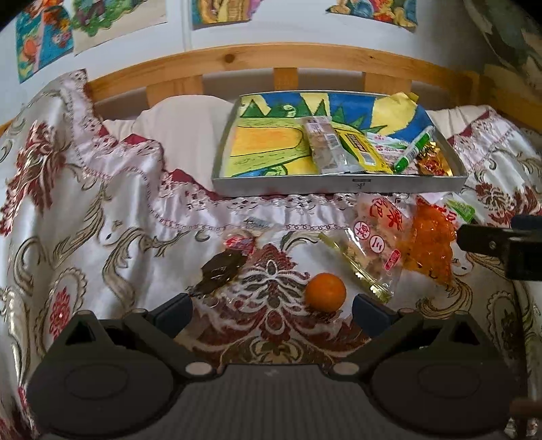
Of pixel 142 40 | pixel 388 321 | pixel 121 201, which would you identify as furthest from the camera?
pixel 142 40

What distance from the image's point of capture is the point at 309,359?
0.17m

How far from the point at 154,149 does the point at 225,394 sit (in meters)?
0.33

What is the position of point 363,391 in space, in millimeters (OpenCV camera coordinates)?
(23, 39, 51)

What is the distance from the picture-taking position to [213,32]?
391mm

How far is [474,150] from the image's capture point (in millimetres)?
316

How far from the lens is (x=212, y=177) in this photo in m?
0.30

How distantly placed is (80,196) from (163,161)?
0.13m

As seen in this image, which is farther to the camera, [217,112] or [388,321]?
[217,112]

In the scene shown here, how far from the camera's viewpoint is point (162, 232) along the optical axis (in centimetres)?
27.6

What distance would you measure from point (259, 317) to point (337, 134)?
0.25 m

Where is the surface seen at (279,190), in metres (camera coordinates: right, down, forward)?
(0.008, -0.056, 0.311)

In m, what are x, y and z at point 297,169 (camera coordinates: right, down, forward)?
(0.034, -0.091, 0.340)

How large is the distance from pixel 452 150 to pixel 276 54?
1.168 ft

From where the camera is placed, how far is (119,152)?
292mm

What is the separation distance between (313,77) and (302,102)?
65 mm

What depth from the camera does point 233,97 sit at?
17.58 inches

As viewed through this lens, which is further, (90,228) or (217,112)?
(217,112)

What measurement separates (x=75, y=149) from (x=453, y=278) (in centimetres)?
52.6

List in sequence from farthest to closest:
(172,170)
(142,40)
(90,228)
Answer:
(142,40) > (172,170) > (90,228)

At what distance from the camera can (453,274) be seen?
19.9cm

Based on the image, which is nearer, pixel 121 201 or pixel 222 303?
pixel 222 303

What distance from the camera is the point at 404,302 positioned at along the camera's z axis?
189 mm
